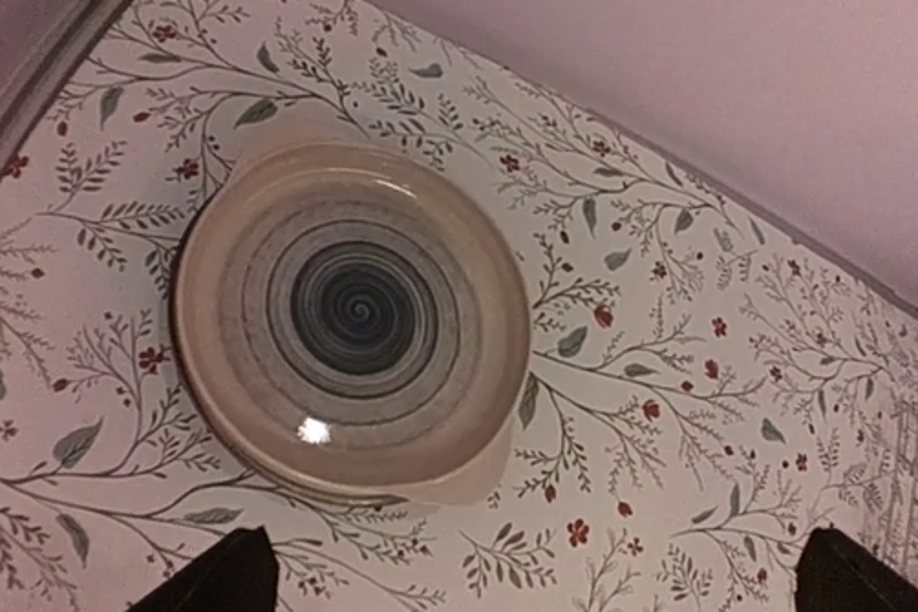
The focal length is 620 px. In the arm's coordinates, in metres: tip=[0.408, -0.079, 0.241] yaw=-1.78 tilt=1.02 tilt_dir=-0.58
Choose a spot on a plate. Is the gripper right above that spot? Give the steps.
Plate: pixel (353, 324)
Where the gripper would land: (298, 545)
Gap right in the image ≈ 0.011 m
Gap up in the image ≈ 0.112 m
Image right, in the arm's axes = (cos(yaw), sin(yaw)) = (cos(-1.78), sin(-1.78)) = (-0.208, -0.978)
Image up, in the arm's axes = (-sin(yaw), cos(yaw)) = (0.978, -0.208)
Move = gap right × image right + gap up × image up = 0.011 × (-0.208, -0.978) + 0.112 × (0.978, -0.208) = (0.107, -0.034) m
Goal = tip + move = (0.408, -0.079) + (0.107, -0.034) = (0.515, -0.113) m
Length of the move = √(0.107² + (-0.034)²) = 0.112 m
Lined up (within 0.02 m)? 0.112 ≥ 0.02, so no
